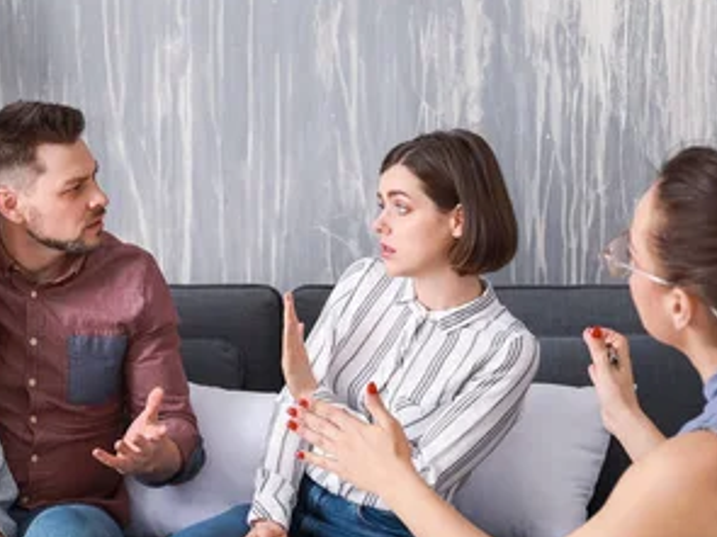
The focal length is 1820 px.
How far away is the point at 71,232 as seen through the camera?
2892 millimetres

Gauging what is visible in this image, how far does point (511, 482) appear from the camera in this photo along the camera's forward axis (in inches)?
114

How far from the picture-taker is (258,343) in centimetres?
327

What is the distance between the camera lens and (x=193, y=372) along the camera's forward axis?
3.20 metres

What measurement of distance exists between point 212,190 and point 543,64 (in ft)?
2.20

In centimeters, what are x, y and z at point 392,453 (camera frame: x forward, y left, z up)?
(188, -3, -19)

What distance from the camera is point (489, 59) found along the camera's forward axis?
3.45 meters

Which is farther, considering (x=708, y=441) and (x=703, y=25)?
(x=703, y=25)

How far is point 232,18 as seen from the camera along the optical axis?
3.46 metres

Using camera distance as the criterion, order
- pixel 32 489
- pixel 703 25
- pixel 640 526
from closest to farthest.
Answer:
1. pixel 640 526
2. pixel 32 489
3. pixel 703 25

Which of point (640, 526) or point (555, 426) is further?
point (555, 426)

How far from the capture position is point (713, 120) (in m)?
3.46

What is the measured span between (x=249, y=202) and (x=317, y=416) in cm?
162

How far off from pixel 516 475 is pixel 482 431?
10.2 inches

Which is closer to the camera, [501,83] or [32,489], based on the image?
[32,489]

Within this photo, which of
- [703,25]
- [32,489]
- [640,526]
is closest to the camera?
[640,526]

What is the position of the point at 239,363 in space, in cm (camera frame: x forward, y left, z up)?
(322, 21, -17)

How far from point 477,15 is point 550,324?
2.02ft

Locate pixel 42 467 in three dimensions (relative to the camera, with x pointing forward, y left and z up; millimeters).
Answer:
(2915, 509, -321)

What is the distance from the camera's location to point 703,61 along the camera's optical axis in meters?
3.44

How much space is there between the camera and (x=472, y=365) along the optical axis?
2725mm

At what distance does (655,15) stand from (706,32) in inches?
3.9

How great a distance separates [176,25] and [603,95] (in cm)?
82
